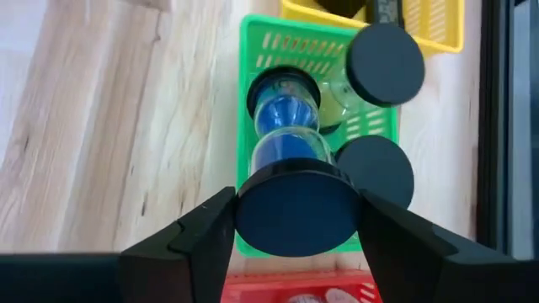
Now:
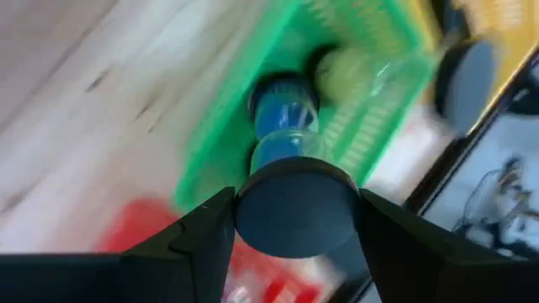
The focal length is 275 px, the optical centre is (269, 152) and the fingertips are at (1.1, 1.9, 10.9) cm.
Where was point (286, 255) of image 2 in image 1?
[291, 254]
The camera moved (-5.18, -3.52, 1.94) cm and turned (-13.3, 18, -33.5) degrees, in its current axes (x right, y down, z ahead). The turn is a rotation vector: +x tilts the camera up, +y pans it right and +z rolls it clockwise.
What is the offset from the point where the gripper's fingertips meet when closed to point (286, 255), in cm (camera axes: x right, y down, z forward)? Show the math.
In image 1: (291, 254)
Lens distortion: small
Corrected for the turn = (291, 254) rotated by (13.3, -18, 33.5) degrees = (167, 163)
Parallax in x = 167 - 286 = -119 px
Pixels from centre = 167 - 269 = -102 px
Depth = (focal length * move right - pixels from centre * move ahead) / parallax = (275 * (-5.18) - (-102) * 1.94) / (-119) = (-1424.5 - (-197.88)) / (-119) = -1226.62 / (-119) = 10.3 cm
Right of the camera = (x - centre x) * depth / focal length = (286 - 269) * 10.3 / 275 = 0.6 cm
Down from the camera = (y - centre y) * depth / focal length = (255 - 152) * 10.3 / 275 = 3.9 cm
Offset = (right, down, depth) - fingertips = (0.6, 3.9, 10.3) - (1.1, 1.9, 10.9) = (-0.5, 2.0, -0.6) cm
Between the fingers? maybe
